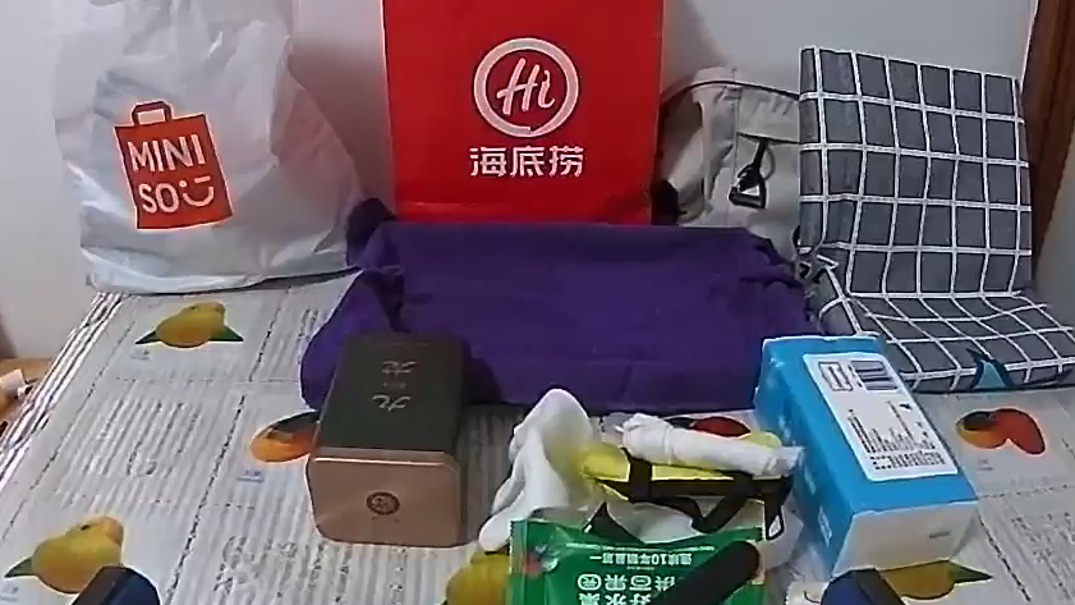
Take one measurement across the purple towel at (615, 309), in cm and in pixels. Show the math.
True size ≈ 35.2 cm
Edge pixels: (340, 304), (808, 313)
Size in the image = √((808 − 340)² + (313 − 304)²) = 468 px
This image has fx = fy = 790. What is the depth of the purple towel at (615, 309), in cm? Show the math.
Distance = focal length × true size ÷ size in the image = 790 × 35.2 ÷ 468 = 59.4 cm
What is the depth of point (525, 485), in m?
0.395
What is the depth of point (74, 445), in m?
0.487
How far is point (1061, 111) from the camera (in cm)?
69.5
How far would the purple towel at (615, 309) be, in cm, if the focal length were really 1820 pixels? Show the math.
Distance = focal length × true size ÷ size in the image = 1820 × 35.2 ÷ 468 = 136.9 cm
